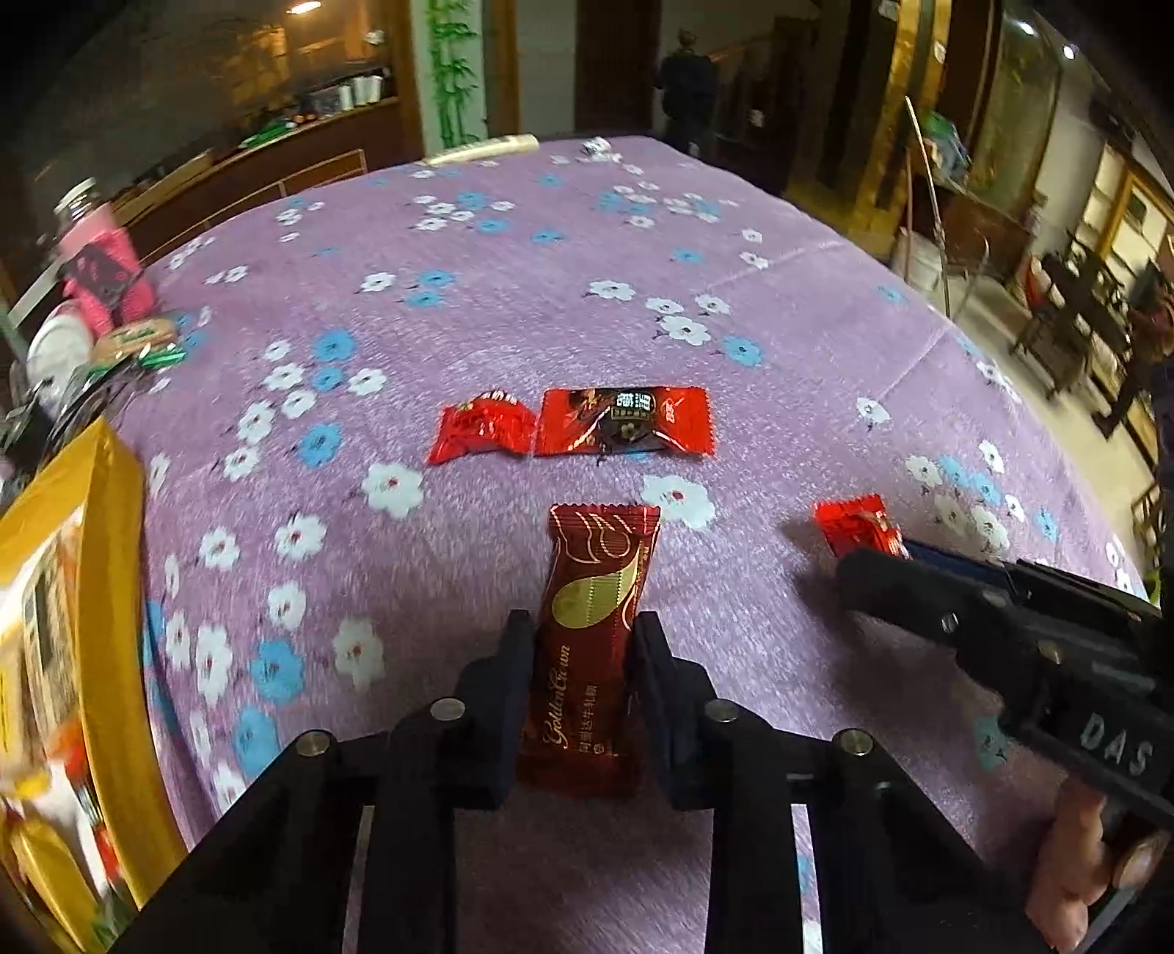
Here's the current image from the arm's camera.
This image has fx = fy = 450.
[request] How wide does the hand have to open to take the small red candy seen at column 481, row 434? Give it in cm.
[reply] My estimate is 2.1 centimetres.
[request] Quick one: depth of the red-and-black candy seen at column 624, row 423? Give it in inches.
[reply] Somewhere near 6.2 inches.
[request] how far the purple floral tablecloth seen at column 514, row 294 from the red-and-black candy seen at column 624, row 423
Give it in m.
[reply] My estimate is 0.123 metres.
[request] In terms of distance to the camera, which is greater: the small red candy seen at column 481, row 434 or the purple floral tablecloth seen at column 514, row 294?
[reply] Farther: the purple floral tablecloth
